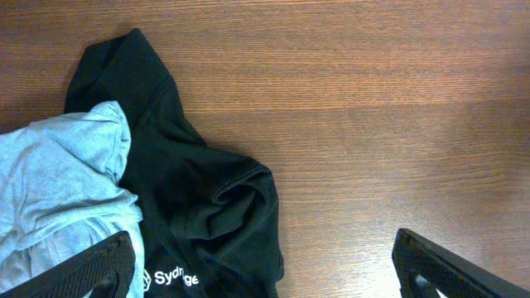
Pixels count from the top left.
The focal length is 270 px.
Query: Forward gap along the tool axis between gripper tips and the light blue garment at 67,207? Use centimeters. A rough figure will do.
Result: 12 centimeters
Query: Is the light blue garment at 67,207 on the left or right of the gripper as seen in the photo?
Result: left
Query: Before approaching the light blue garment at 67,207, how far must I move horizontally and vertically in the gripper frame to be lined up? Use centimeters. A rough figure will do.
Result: left: 17 centimeters / down: 8 centimeters
